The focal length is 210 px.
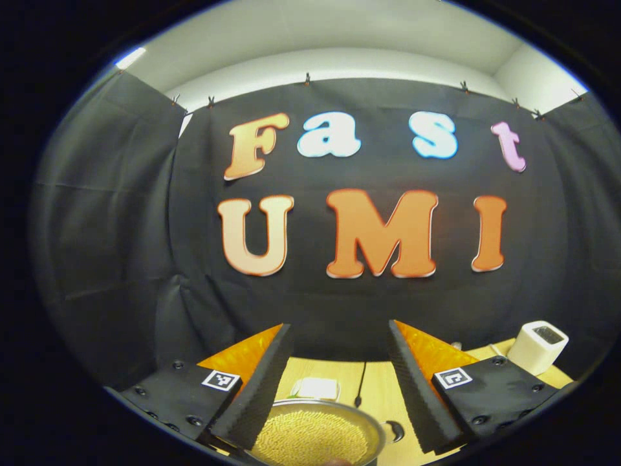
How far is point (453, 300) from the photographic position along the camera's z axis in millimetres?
464

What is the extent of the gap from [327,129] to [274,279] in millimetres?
496

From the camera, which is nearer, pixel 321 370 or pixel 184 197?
pixel 321 370

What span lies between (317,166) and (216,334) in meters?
0.80

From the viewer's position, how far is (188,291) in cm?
69.8

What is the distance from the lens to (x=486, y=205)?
400mm

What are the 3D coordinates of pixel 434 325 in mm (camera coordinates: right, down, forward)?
(369, 323, 487)

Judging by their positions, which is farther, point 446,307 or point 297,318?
point 297,318

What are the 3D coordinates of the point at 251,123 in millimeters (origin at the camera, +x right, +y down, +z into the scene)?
(-188, -377, 533)

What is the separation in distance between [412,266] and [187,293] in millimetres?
821

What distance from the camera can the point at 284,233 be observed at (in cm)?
54.3

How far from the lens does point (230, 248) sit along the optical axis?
23.58 inches

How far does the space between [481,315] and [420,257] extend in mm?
348

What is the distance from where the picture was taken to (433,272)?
468mm

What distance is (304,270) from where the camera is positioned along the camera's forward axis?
553mm

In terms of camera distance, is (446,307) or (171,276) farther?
(171,276)

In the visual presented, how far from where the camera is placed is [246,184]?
55.0cm
